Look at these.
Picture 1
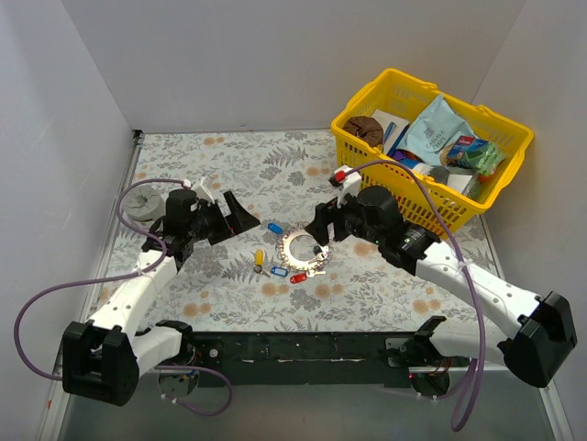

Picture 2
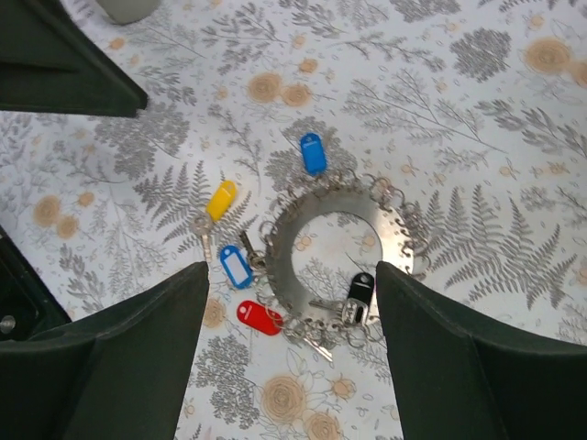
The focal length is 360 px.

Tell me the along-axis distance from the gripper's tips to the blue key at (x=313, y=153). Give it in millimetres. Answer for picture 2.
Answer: 212 mm.
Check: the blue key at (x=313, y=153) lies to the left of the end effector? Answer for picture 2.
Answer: no
